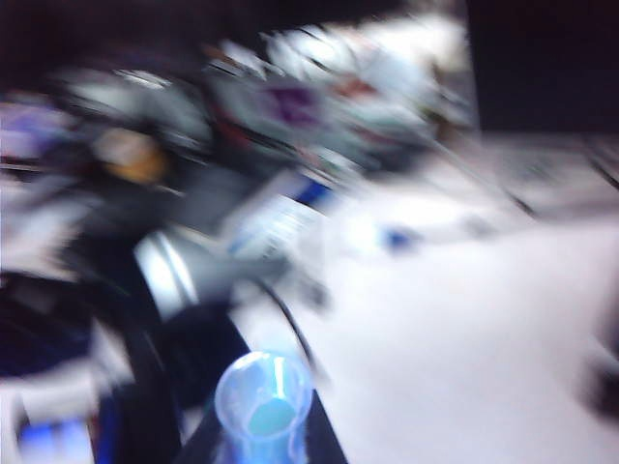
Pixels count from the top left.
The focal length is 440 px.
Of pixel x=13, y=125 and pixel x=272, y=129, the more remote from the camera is pixel x=13, y=125.
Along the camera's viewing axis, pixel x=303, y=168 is 0.791 metres out.
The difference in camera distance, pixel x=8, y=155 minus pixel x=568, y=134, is 0.912 metres.
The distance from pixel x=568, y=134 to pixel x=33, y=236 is 1.087 metres.
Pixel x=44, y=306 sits 0.291 metres from the camera.
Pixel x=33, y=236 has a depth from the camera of 1.015 metres.
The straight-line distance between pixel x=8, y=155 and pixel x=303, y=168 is 0.943 metres.
